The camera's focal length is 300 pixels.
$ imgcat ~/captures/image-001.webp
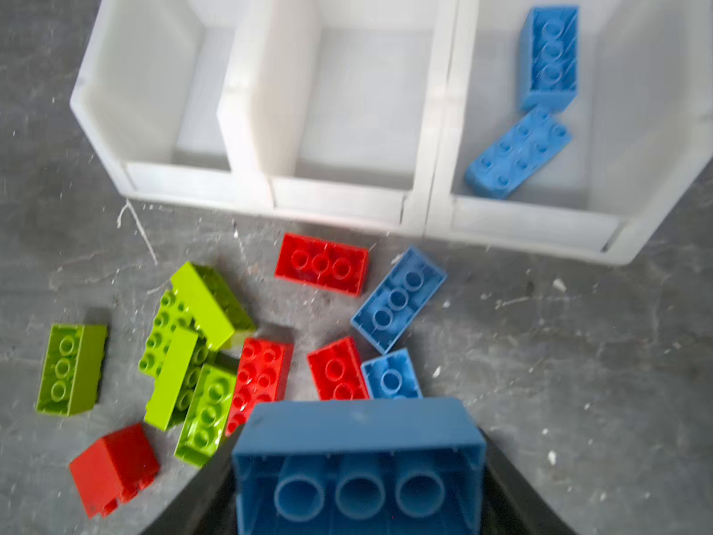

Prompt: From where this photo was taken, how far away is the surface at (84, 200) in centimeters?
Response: 28.8 cm

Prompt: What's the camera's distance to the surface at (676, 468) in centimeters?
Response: 17.9 cm

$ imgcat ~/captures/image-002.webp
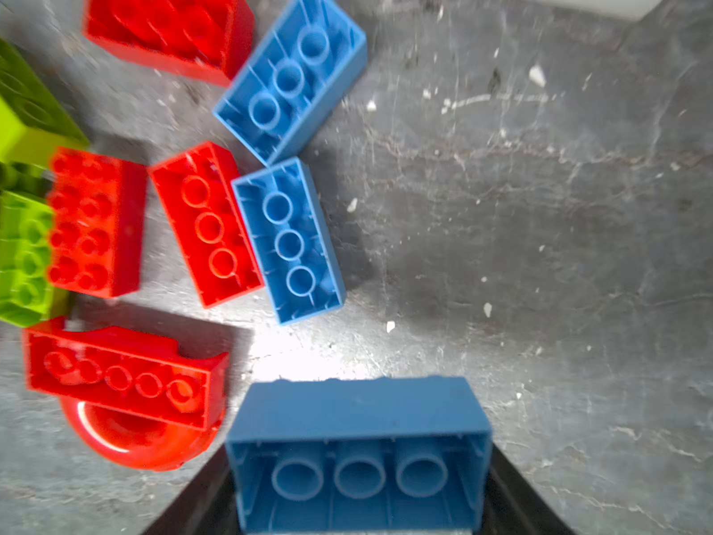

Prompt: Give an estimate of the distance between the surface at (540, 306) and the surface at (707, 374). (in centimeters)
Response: 8.9 cm

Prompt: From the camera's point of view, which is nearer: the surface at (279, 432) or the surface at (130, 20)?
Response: the surface at (279, 432)

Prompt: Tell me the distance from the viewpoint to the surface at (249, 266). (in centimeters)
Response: 14.4 cm

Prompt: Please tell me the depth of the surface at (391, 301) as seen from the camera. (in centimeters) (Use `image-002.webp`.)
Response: 15.7 cm

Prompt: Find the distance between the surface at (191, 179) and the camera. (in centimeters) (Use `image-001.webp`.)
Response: 22.0 cm

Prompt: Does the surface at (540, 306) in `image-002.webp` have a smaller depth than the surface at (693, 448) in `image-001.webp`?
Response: yes

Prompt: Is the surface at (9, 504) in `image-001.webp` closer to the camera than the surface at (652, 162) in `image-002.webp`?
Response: no

